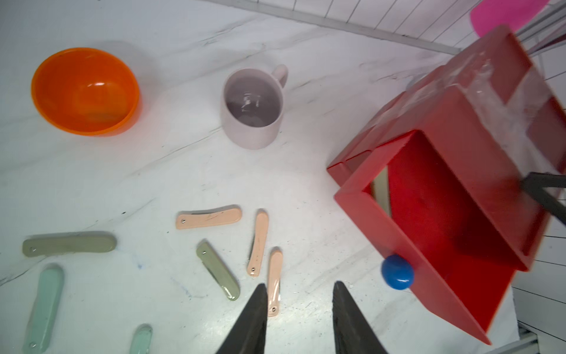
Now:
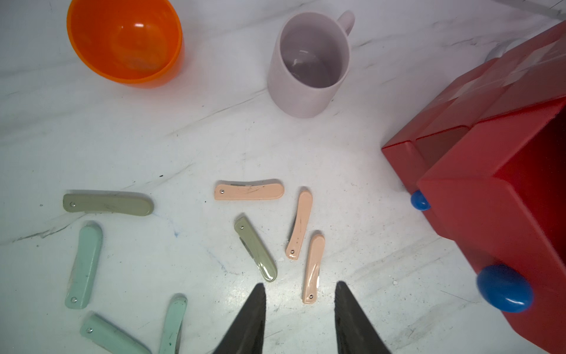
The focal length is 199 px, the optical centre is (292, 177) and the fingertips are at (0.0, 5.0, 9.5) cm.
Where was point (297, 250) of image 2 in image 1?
[257, 267]
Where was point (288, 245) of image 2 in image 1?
[249, 263]
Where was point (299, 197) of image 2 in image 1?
[256, 218]
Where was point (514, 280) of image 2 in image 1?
[401, 265]
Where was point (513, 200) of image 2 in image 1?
[375, 207]
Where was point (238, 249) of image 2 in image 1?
[201, 273]
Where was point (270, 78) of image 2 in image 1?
[223, 119]
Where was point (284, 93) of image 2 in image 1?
[235, 130]
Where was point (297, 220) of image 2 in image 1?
[255, 239]
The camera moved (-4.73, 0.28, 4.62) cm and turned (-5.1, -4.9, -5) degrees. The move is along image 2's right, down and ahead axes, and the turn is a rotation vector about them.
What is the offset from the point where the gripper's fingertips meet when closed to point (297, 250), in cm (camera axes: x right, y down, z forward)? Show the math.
Match in image 1: (257, 267)
Lens distortion: small
Corrected for the turn = (257, 267) rotated by (5.1, 4.9, 5) degrees = (269, 243)
Shift in x = 269 - 297 = -28 px
Pixels from centre = 269 - 292 = -23 px
Depth = (focal length * move right - pixels from centre * move ahead) / shift = (199 * (-4.73) - (-23) * 4.62) / (-28) = (-941.27 - (-106.26)) / (-28) = -835.01 / (-28) = 29.8 cm
Right of the camera: about 0.6 cm
Down from the camera: about 10.1 cm
From the fingertips = (right, down, depth) - fingertips = (0.6, 10.1, 29.8) - (0.0, 5.0, 9.5) = (0.6, 5.1, 20.3) cm
Between the fingers? no
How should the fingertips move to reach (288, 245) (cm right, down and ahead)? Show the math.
Match in image 1: (249, 263)
Lens distortion: small
Corrected for the turn = (249, 263) rotated by (5.1, 4.9, 5) degrees = (261, 238)
Shift in x = 261 - 288 = -27 px
Pixels from centre = 261 - 292 = -31 px
Depth = (focal length * move right - pixels from centre * move ahead) / shift = (199 * (-4.73) - (-31) * 4.62) / (-27) = (-941.27 - (-143.22)) / (-27) = -798.05 / (-27) = 29.6 cm
Right of the camera: about -0.6 cm
Down from the camera: about 9.4 cm
From the fingertips = (right, down, depth) - fingertips = (-0.6, 9.4, 29.6) - (0.0, 5.0, 9.5) = (-0.6, 4.4, 20.1) cm
Between the fingers? no
